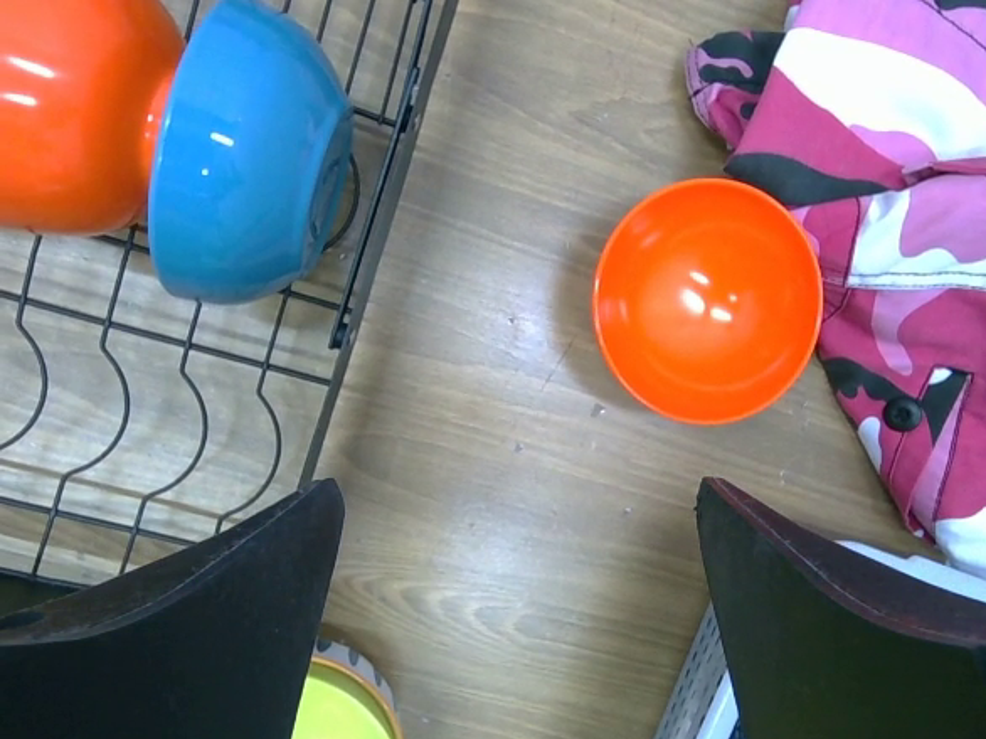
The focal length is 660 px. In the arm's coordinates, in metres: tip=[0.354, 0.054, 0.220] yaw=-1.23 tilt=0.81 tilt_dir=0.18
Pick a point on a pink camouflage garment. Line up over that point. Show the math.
Pink camouflage garment: pixel (943, 169)
Spot straight below the gripper: (468, 417)
Offset right in the picture ≈ 0.212 m
Offset up in the picture ≈ 0.114 m
Picture right, in the arm's axes = (cos(yaw), sin(yaw)) = (cos(-1.23), sin(-1.23)) = (0.334, -0.942)
Picture up, in the arm's axes = (-sin(yaw), cos(yaw)) = (0.942, 0.334)
Move = offset right * picture right + offset up * picture up = 0.212 * (0.334, -0.942) + 0.114 * (0.942, 0.334) = (0.178, -0.162) m
Goal = tip + move = (0.354, 0.054) + (0.178, -0.162) = (0.532, -0.108) m
Length of the move = sqrt(0.178^2 + (-0.162)^2) = 0.241 m
Lined up already (within 0.02 m)? 0.241 >= 0.02, so no
